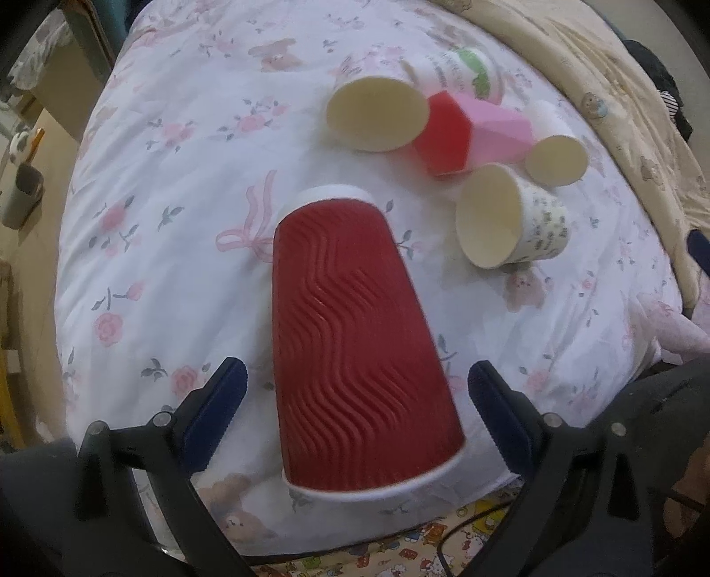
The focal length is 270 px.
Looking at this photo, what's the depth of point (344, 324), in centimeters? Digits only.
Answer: 9.5
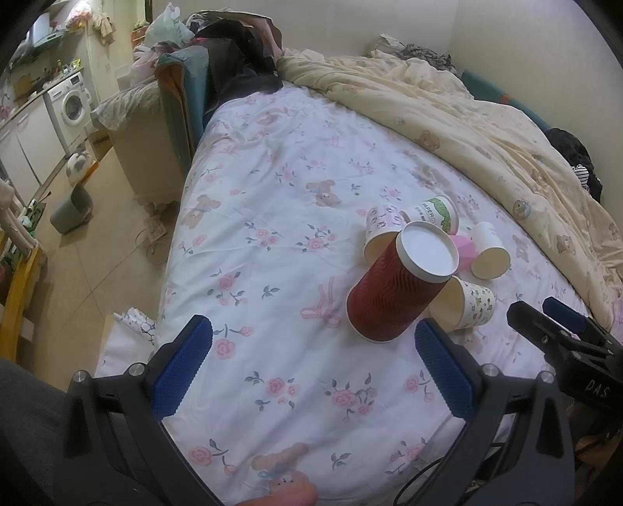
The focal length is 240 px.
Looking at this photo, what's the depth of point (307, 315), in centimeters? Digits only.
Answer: 26.1
